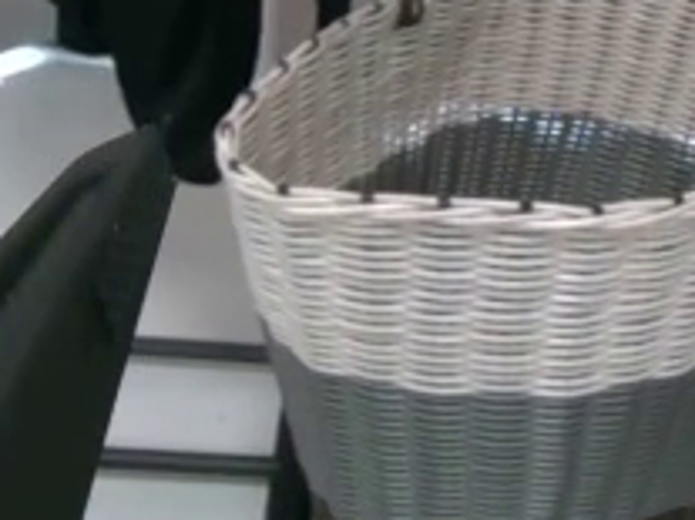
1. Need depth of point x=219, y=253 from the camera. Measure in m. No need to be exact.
1.24
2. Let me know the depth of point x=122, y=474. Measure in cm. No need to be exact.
100
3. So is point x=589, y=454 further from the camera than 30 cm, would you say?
yes
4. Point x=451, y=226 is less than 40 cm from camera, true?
no
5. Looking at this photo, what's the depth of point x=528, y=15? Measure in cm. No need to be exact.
90
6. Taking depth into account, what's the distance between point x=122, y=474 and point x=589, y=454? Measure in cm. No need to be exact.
46
